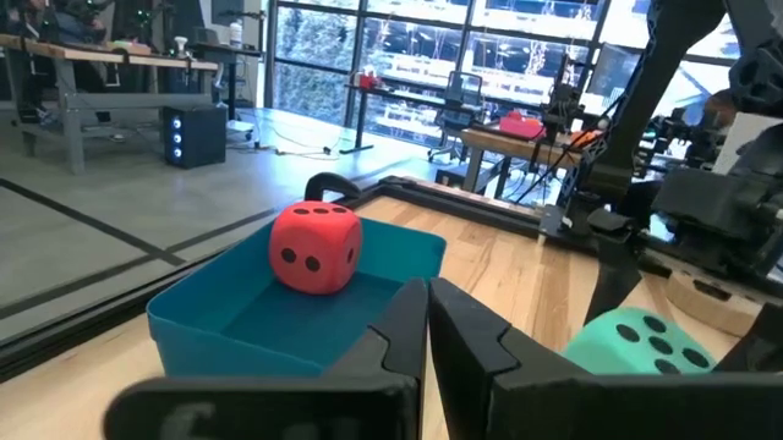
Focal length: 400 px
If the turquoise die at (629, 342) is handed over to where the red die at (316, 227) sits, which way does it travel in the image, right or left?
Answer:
left
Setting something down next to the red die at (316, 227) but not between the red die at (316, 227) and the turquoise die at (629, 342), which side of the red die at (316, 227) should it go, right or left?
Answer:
left
